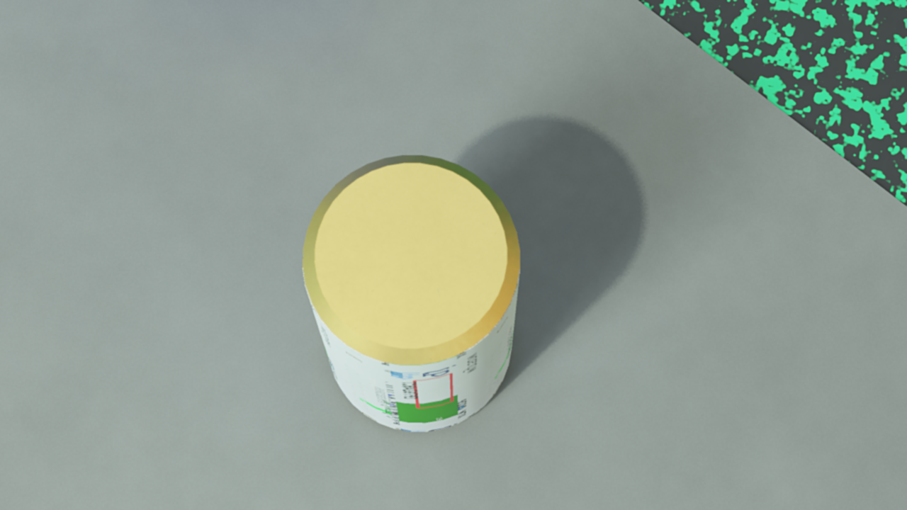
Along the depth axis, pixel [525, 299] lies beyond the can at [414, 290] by 12.5 cm.
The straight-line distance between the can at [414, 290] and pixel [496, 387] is 11.2 cm.
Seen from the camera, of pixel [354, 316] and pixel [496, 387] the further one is pixel [496, 387].
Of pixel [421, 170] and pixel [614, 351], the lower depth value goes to pixel [421, 170].
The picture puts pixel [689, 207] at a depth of 71.2 cm.
